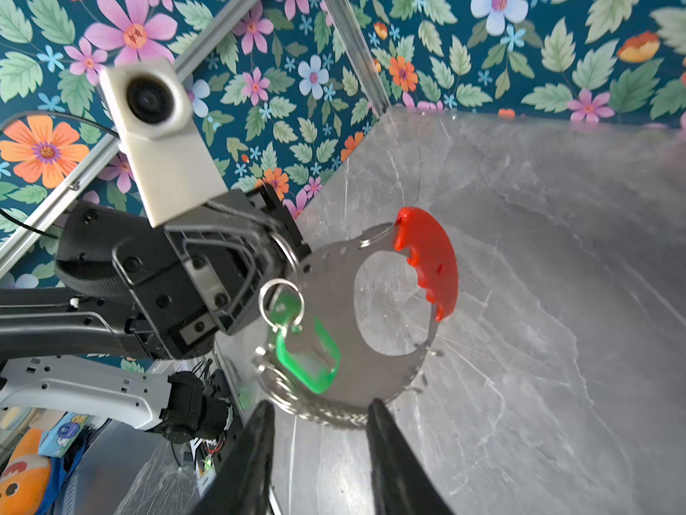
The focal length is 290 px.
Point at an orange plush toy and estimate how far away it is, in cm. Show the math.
Position in the image: (22, 485)
Edges: (6, 467), (47, 488)
Size in the image = √((47 − 6)² + (488 − 467)²) = 46 px
Actual size ≈ 10.7 cm
Distance = focal length × actual size / size in the image = 290 × 10.7 / 46 = 67.5 cm
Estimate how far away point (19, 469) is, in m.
0.673
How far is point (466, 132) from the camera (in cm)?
58.8
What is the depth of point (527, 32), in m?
0.447
